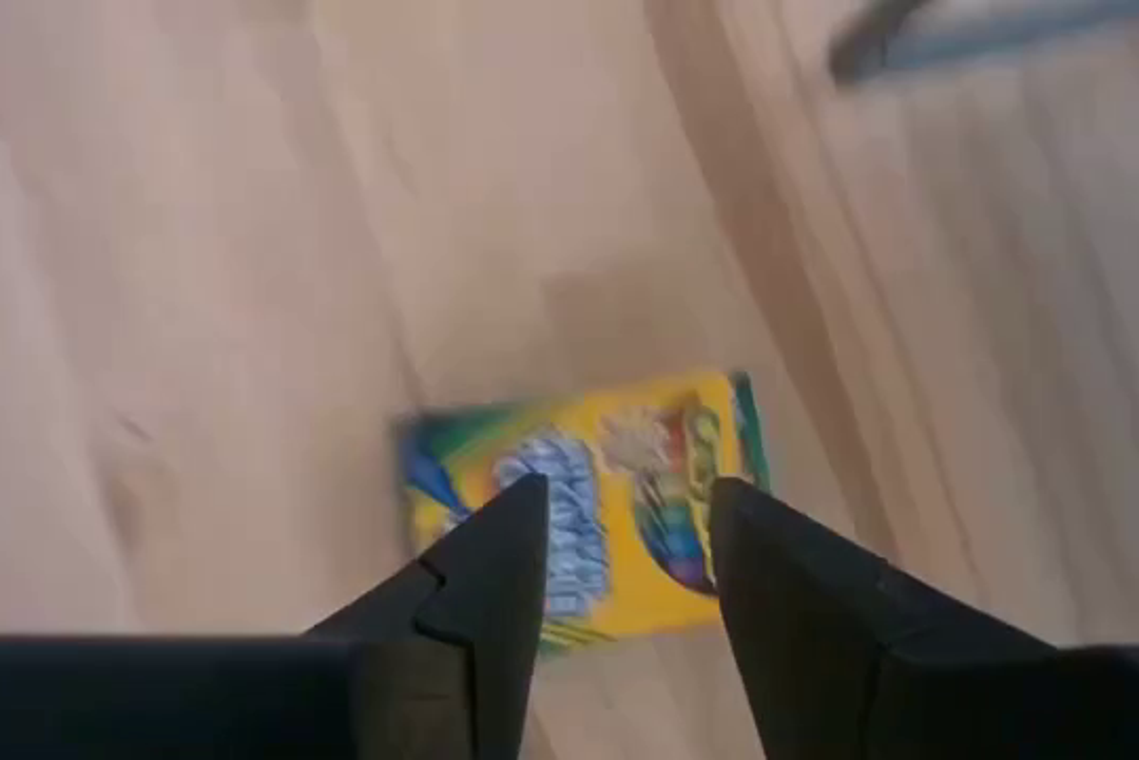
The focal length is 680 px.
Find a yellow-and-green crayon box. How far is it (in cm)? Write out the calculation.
Position in the image: (633, 444)
Edges: (572, 398), (610, 638)
Apparent span = √((610 − 572)² + (638 − 398)²) = 243 px
Physical span ≈ 6.8 cm
Depth = focal length × physical span ÷ apparent span = 680 × 6.8 ÷ 243 = 19.0 cm
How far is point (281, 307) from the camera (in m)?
0.205
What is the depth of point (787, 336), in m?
0.237
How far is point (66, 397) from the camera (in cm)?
19.2
